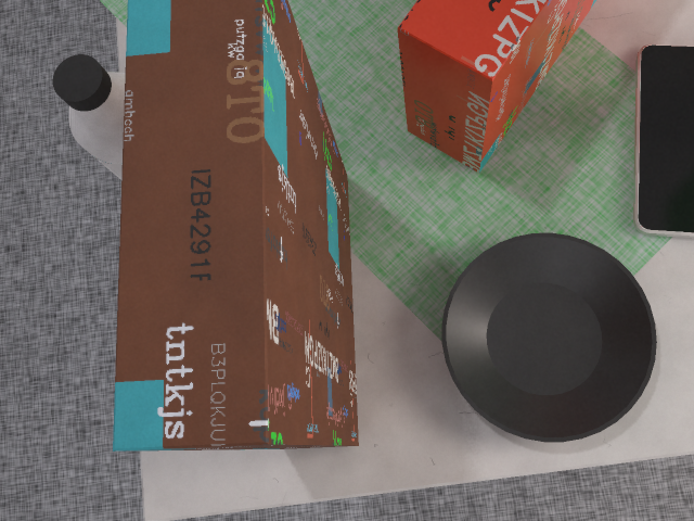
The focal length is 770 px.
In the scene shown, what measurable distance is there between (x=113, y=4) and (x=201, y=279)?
0.46 meters

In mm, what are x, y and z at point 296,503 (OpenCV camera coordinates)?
(-35, 167, 531)

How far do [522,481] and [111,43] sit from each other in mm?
1232

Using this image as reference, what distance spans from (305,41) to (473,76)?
218 mm

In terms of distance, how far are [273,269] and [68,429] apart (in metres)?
1.34

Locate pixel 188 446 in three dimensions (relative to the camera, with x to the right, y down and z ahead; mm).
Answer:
(-53, 62, 255)

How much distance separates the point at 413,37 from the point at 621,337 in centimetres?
24.7

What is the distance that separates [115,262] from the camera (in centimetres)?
155.2

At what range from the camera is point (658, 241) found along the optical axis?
0.54 meters

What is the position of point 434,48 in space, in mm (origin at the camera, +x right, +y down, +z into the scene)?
(49, -120, 434)

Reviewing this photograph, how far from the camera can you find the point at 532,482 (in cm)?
136.0

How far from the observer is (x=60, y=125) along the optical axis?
5.380 ft

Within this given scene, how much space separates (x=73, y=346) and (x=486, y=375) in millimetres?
1184

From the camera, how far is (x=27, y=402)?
1504 mm

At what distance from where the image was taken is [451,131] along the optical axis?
0.53m

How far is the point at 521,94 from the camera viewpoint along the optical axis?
53.3cm

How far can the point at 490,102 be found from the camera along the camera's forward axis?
1.492ft

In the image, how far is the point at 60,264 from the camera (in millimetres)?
1565
